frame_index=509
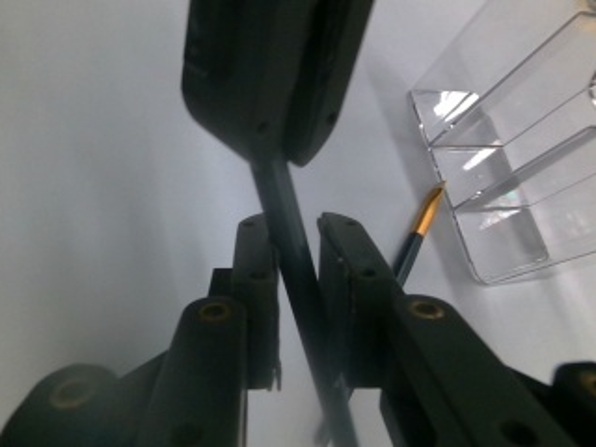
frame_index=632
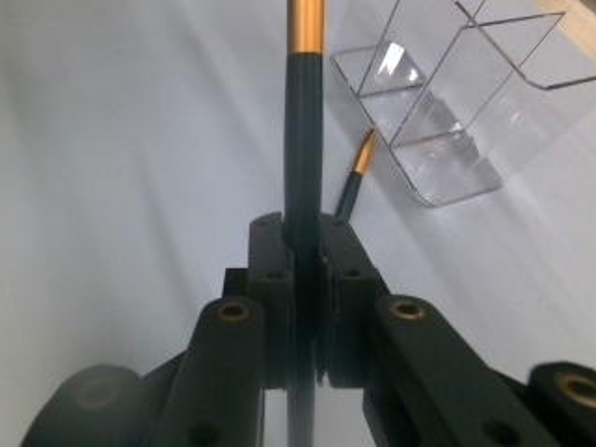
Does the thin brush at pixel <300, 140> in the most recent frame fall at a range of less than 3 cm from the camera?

No

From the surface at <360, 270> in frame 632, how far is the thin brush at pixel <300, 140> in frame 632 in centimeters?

2.6

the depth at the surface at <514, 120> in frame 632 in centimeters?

16.5

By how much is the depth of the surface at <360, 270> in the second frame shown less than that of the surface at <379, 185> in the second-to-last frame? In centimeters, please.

14.7

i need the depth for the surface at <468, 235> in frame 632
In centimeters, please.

22.1

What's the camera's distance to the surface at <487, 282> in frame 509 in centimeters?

21.4

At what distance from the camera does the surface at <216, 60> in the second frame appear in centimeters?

24.8

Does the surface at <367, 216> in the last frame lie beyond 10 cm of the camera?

Yes

